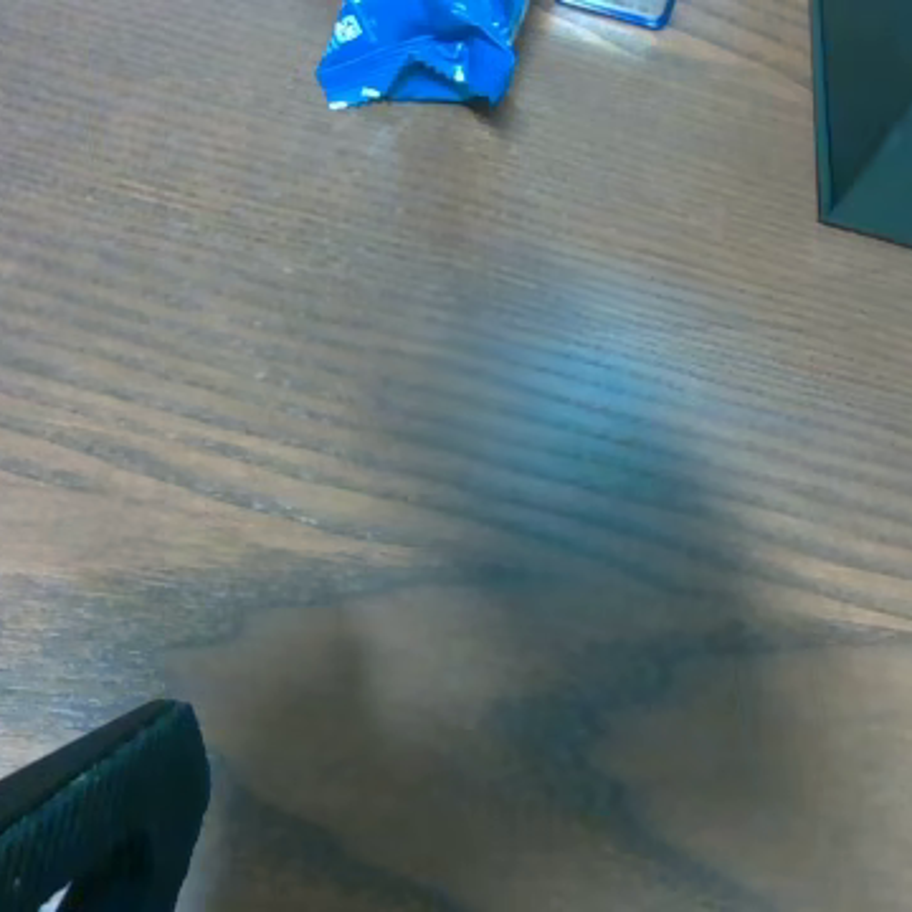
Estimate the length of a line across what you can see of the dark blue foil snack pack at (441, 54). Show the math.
Actual span ~ 5.2 cm
Edges: (325, 54), (513, 54)
Span in the image = 513 - 325 = 188 px
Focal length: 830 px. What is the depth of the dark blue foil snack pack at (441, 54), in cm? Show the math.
Distance = focal length * actual span / span in the image = 830 * 5.2 / 188 = 23.0 cm
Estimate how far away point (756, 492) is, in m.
0.210
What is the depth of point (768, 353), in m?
0.229
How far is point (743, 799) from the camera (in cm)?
17.6
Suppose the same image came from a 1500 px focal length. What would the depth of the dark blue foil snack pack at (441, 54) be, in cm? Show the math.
Distance = focal length * actual span / span in the image = 1500 * 5.2 / 188 = 41.5 cm
